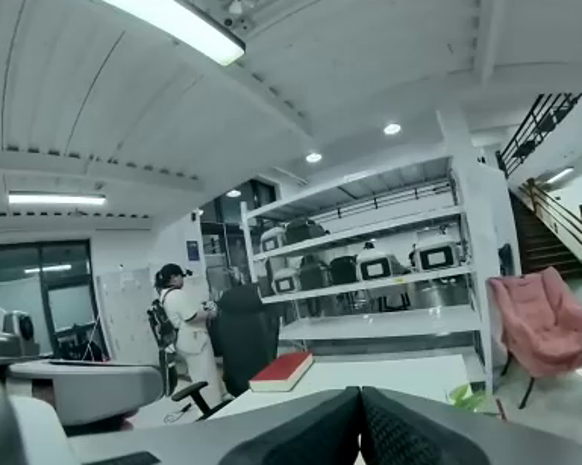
Compute the depth of pixel (528, 327) in camera coordinates.
=> approximately 0.82 m
How far from pixel (208, 171) is pixel (185, 188)?
=> approximately 0.42 m
How much more depth does pixel (532, 99) have than pixel (553, 385)?
=> approximately 2.31 m
Compute the norm of the vector from pixel (406, 352) to pixel (553, 385).
=> approximately 1.43 m
Say whether pixel (290, 137) is located less than 7 m from the camera that shot this.
=> yes
Could you estimate how far pixel (406, 352) is from the camera?
=> approximately 1.92 m
Quick one: depth of pixel (208, 171)?
=> approximately 3.56 m
